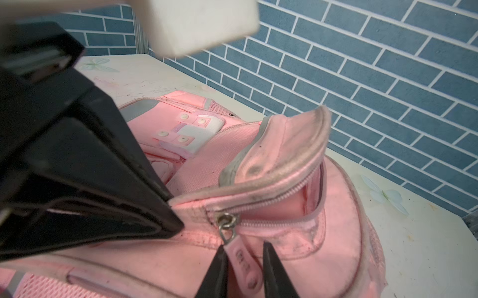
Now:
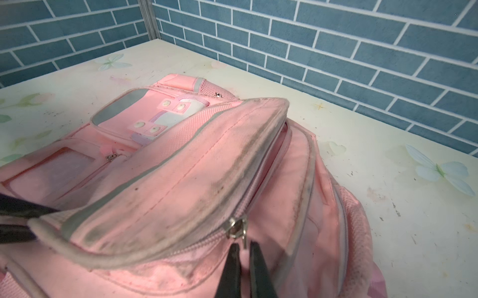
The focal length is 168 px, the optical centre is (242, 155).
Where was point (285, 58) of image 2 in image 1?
[269, 94]
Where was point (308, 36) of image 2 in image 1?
[289, 80]
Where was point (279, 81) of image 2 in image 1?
[262, 112]
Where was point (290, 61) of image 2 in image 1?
[273, 97]
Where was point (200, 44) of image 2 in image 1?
[190, 67]
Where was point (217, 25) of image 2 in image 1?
[211, 56]
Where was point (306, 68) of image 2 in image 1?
[285, 105]
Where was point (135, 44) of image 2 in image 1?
[121, 53]
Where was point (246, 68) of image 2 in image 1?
[232, 96]
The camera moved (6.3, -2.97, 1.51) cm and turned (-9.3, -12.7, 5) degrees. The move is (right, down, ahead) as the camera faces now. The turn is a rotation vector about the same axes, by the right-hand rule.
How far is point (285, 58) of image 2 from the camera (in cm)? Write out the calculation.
In image 1: (269, 94)
Lens distortion: small, but non-square pixels can throw off triangulation
Estimated depth ≈ 47.3 cm
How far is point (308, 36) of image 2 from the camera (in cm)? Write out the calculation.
In image 1: (289, 80)
Lens distortion: small, but non-square pixels can throw off triangulation
Estimated depth ≈ 41.2 cm
